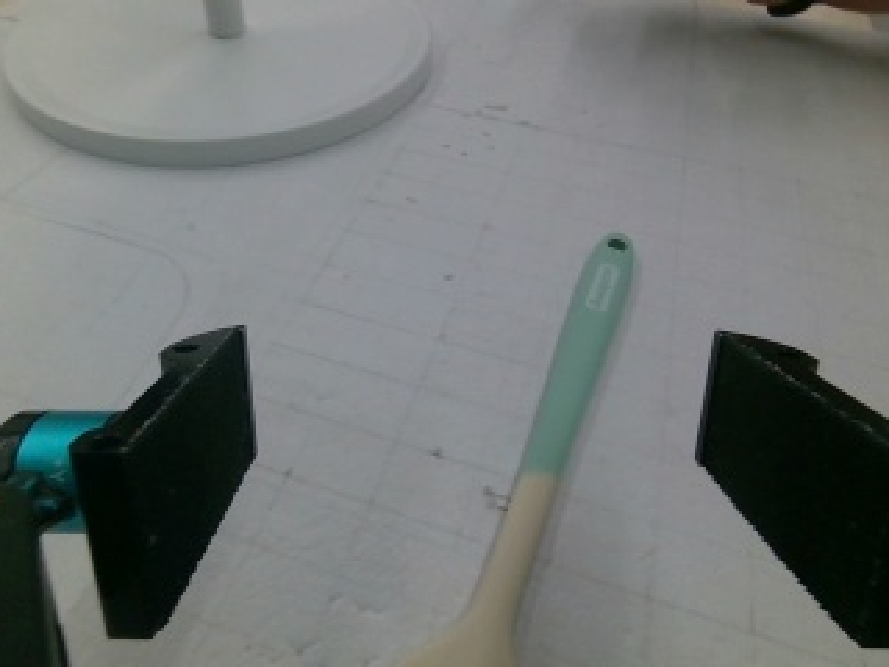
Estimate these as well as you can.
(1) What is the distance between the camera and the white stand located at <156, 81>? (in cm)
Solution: 27.1
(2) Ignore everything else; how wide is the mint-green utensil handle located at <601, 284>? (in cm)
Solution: 1.4
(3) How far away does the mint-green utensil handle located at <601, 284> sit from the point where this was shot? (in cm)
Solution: 20.8
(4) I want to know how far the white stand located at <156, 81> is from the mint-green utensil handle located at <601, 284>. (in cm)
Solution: 21.5
